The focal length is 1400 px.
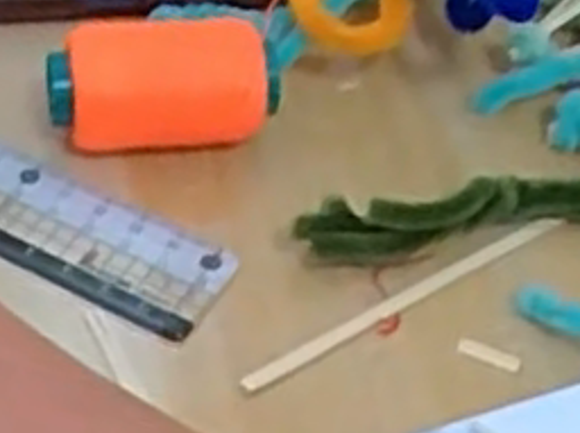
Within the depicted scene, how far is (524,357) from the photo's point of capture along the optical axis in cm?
31.1

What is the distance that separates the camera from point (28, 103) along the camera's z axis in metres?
0.344

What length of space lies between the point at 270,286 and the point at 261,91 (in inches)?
1.89

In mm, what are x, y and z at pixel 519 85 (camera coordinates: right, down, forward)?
(59, -34, 366)

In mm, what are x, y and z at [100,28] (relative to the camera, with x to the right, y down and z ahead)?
(-46, -46, 336)

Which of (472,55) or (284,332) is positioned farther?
(472,55)

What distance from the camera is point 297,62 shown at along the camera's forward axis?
1.205 ft

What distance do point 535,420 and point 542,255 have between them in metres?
0.055

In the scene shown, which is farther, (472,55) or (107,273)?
(472,55)

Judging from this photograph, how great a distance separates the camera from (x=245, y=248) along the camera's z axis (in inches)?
12.77

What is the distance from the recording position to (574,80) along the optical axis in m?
0.365

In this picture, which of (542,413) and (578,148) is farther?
(578,148)

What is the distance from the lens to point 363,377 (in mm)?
305

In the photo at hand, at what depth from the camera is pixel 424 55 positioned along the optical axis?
0.386 metres

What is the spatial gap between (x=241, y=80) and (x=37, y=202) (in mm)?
56

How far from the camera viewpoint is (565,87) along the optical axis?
0.365 metres

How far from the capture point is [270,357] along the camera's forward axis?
30.3 centimetres

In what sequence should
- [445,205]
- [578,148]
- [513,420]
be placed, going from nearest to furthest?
[513,420], [445,205], [578,148]

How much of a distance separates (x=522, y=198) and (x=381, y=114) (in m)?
0.050

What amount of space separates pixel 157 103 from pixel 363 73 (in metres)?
0.066

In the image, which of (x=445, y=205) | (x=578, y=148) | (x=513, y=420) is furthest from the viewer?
(x=578, y=148)

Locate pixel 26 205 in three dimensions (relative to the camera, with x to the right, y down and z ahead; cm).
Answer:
(-6.2, -0.3, 32.4)

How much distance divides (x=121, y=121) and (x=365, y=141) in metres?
0.068
